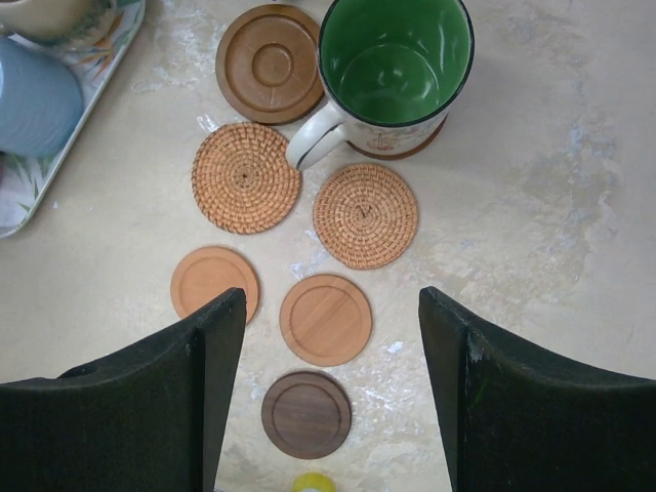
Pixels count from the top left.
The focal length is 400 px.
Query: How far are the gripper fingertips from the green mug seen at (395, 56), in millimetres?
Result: 277 mm
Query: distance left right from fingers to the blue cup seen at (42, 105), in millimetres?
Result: 255 mm left
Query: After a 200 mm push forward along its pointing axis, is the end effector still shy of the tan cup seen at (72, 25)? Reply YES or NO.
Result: YES
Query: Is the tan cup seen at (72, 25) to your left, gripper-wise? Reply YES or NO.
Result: YES
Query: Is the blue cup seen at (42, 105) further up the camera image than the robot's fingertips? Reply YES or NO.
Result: YES
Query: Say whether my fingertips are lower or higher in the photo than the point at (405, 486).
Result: higher
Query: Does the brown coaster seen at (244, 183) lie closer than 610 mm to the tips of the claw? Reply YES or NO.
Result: YES
